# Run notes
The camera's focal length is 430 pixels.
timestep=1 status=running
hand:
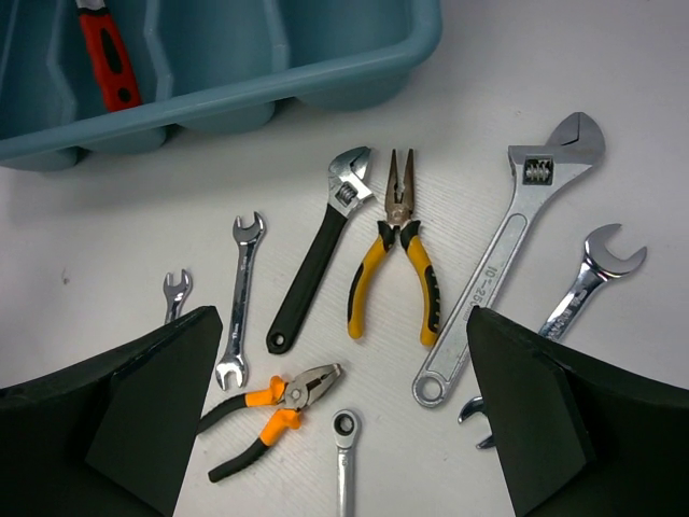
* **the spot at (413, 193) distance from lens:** 13 inches.
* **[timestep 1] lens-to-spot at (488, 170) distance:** 13 inches.
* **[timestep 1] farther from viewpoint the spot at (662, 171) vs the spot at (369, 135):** The spot at (369, 135).
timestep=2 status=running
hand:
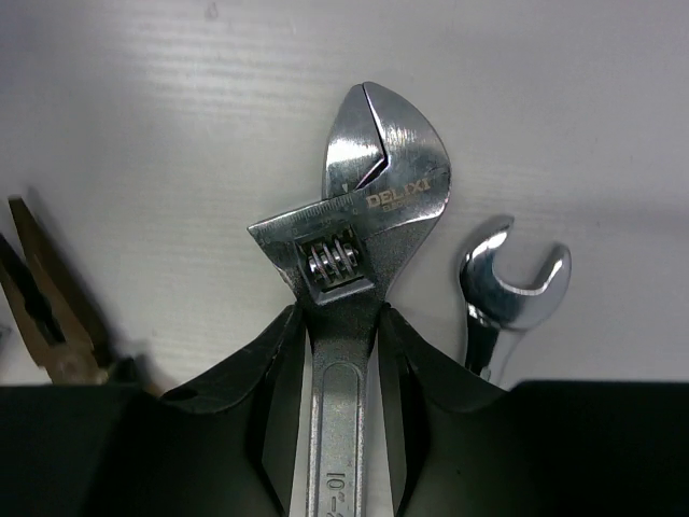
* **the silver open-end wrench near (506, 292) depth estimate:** 6 inches.
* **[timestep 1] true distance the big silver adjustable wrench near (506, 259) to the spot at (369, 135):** 6 inches.
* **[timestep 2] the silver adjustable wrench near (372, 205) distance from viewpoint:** 5 inches.
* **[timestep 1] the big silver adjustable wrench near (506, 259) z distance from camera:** 12 inches.
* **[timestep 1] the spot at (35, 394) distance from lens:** 3 inches.
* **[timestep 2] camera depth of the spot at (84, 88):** 5 inches.
